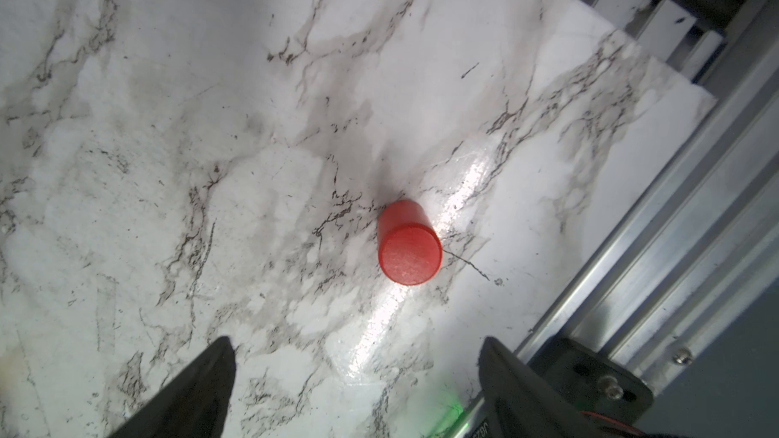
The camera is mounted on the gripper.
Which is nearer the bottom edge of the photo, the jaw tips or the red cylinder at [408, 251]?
The jaw tips
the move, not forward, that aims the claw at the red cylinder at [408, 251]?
Right by 25 millimeters, up by 5 millimeters
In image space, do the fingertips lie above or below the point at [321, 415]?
Above
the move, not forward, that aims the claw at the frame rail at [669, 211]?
Right by 172 millimeters, up by 8 millimeters
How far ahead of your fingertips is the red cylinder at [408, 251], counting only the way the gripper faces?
45 millimeters
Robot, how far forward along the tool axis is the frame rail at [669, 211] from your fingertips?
72 millimeters
